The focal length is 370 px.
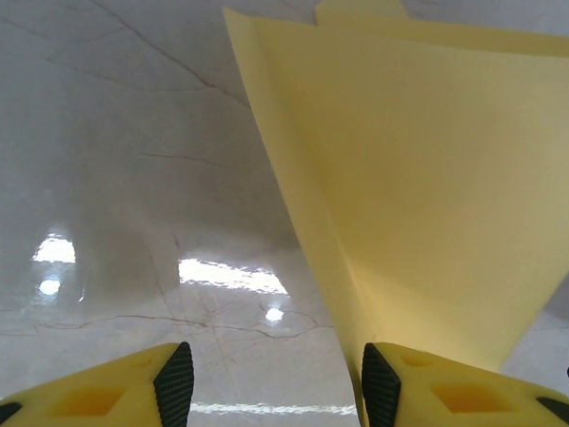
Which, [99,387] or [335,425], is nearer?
[99,387]

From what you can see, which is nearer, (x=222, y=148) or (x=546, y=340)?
(x=222, y=148)

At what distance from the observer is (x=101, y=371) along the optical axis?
0.237ft

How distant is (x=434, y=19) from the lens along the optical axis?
107 mm

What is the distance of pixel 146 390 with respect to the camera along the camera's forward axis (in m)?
0.07

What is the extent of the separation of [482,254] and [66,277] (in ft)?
0.47

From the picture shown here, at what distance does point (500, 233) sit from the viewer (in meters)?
0.15

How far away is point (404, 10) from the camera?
0.10m

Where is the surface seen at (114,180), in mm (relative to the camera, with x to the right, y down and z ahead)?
(-43, -9, 94)

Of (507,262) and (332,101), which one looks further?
(507,262)

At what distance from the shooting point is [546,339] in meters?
0.18

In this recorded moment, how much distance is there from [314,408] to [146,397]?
10.2cm

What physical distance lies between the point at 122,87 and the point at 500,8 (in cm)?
10.9

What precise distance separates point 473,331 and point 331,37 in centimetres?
13.5

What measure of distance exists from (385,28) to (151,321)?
10.8cm

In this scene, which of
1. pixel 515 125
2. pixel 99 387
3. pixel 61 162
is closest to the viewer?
pixel 99 387

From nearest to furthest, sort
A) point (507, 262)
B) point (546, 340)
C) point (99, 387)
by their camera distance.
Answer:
point (99, 387)
point (507, 262)
point (546, 340)

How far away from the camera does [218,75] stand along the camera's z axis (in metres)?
0.09

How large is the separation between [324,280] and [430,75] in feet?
0.23

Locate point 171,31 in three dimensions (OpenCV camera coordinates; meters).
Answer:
(-0.026, -0.043, 0.087)

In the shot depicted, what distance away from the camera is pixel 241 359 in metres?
0.13

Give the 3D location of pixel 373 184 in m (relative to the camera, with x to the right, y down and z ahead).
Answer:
(0.028, -0.009, 0.119)

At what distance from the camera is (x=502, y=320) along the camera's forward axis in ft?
0.55
